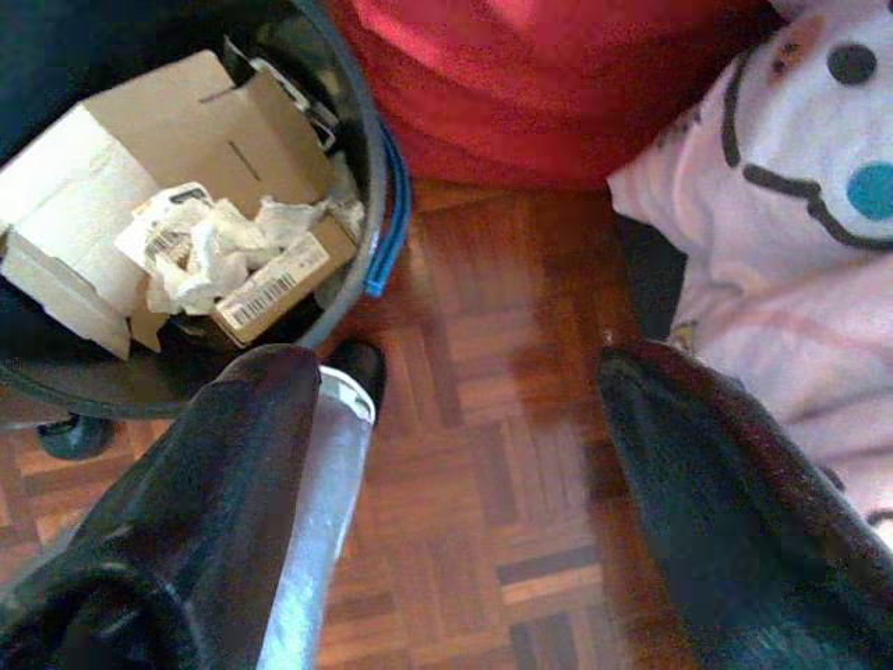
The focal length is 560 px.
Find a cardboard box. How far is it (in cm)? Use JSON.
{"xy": [172, 126], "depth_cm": 43.2}
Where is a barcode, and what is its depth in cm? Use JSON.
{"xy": [276, 286], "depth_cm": 43.7}
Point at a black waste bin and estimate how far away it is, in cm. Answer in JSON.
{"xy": [66, 49], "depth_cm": 39.1}
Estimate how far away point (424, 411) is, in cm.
64.1
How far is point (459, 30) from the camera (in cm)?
33.2
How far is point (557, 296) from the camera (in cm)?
63.5
